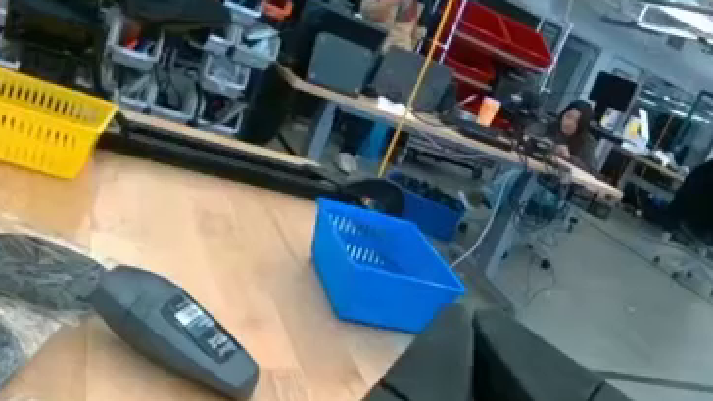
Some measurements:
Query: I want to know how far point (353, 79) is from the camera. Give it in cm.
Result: 222.7 cm.
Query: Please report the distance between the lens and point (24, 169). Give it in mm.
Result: 591 mm.
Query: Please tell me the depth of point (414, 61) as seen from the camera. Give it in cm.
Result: 237.9 cm.
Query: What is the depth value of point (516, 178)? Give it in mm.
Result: 2940 mm.
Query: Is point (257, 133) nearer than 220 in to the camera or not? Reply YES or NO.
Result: YES.
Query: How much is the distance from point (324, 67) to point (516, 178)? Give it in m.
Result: 1.204 m.
